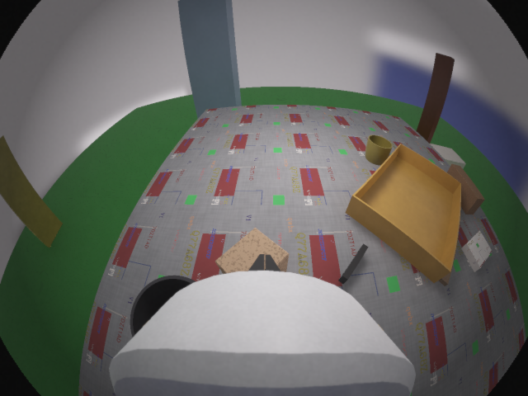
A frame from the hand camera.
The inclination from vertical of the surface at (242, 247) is 90°.
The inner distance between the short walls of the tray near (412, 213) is 37.3 centimeters.
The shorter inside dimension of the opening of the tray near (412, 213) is 25.5 centimeters.
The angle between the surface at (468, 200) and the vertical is 0°.
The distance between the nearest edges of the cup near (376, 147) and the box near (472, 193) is 26.4 centimeters.
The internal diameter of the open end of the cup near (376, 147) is 7.7 centimeters.
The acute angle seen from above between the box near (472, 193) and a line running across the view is 84°.
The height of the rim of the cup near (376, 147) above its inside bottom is 6.5 centimeters.
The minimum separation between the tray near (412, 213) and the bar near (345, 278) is 5.6 centimeters.
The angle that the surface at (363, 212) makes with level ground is 90°.
